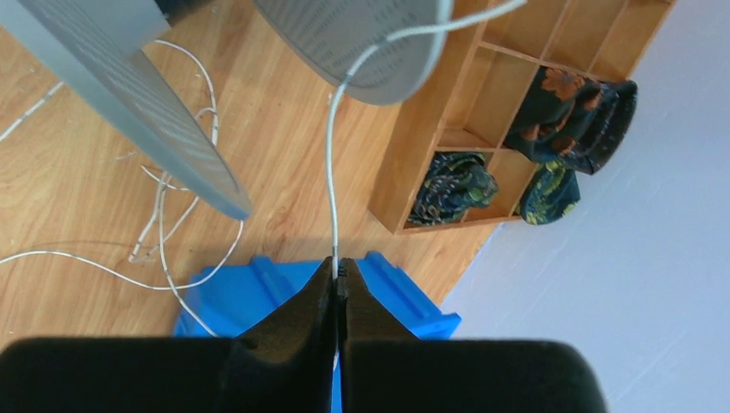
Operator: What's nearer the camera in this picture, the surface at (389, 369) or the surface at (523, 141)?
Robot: The surface at (389, 369).
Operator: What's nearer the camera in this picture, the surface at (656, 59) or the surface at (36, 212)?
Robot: The surface at (36, 212).
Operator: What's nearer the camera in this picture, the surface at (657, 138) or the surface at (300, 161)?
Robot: The surface at (300, 161).
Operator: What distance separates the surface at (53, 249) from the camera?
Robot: 26.2 cm.
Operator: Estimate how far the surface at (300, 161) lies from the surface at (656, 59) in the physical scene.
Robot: 43.7 cm.
